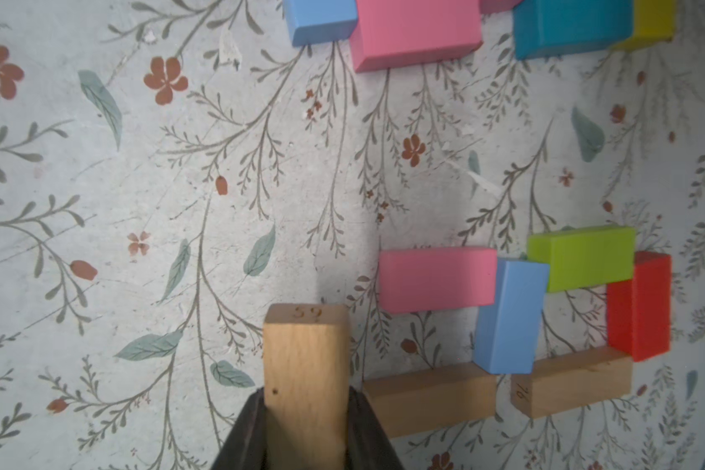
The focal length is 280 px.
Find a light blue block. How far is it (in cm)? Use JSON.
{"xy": [320, 22], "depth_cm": 12.1}
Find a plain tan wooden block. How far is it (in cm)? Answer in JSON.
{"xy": [580, 379], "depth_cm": 17.1}
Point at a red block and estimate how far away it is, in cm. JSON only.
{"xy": [639, 324], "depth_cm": 17.4}
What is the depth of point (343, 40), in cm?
13.7
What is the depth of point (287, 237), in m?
0.143
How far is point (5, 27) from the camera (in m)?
0.113
